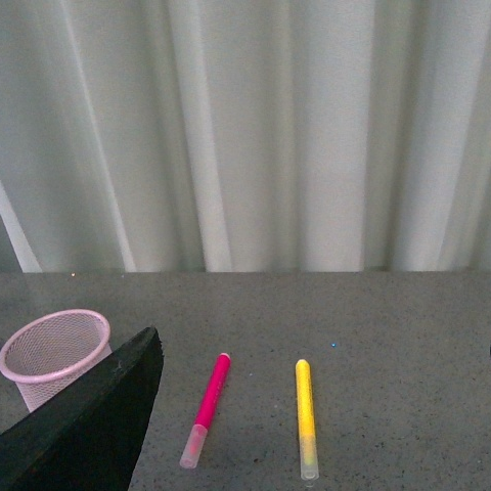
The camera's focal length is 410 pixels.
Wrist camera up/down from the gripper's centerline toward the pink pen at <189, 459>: down
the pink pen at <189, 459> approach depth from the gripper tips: 143 mm
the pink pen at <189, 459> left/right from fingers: left: 97 mm
